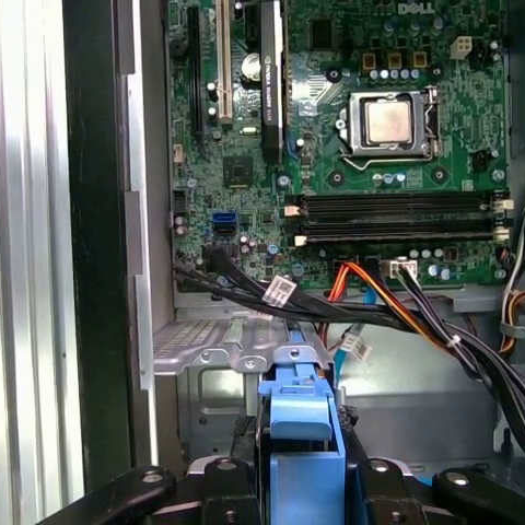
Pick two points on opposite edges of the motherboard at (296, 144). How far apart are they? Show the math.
Real size ≈ 24.4 cm
Opposite edges: (172, 144), (505, 144)
Apparent size = 505 − 172 = 333 px
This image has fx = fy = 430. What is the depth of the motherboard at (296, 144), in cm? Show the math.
Depth = focal length × real size / apparent size = 430 × 24.4 / 333 = 31.5 cm
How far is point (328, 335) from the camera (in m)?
0.281
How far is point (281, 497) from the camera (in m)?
0.115
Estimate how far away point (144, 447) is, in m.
0.167
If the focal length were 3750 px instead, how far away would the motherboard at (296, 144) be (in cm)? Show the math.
Depth = focal length × real size / apparent size = 3750 × 24.4 / 333 = 274.8 cm
